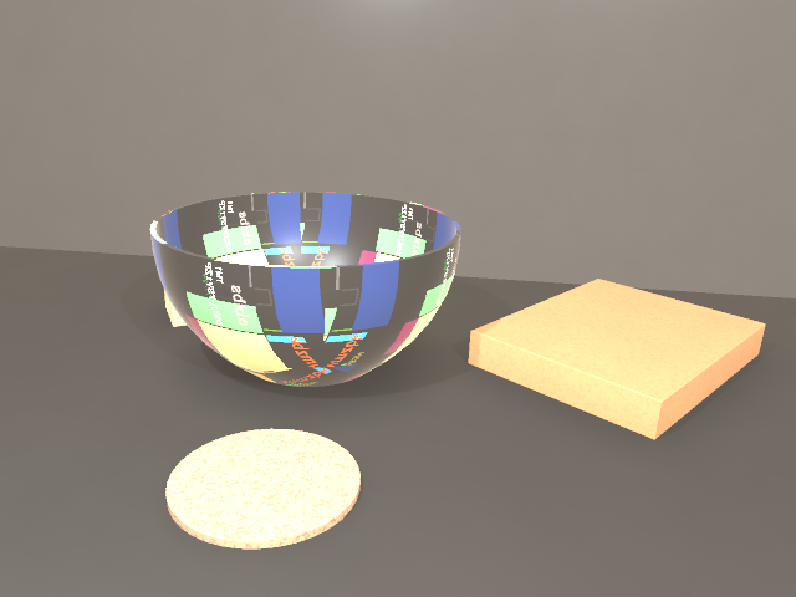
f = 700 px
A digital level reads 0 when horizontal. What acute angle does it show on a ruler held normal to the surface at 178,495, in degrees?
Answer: 90 deg
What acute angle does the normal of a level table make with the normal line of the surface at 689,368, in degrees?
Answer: 1 deg
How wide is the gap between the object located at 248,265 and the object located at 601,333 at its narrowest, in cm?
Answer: 3 centimetres
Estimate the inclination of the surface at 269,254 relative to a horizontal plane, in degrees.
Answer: 65 deg
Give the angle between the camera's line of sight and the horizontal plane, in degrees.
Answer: 20 deg
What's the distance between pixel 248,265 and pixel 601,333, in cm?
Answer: 26 centimetres
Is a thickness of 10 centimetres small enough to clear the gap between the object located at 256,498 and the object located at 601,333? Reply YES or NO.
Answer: YES
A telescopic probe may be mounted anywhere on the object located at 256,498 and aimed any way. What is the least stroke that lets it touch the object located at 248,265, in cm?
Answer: 4 centimetres
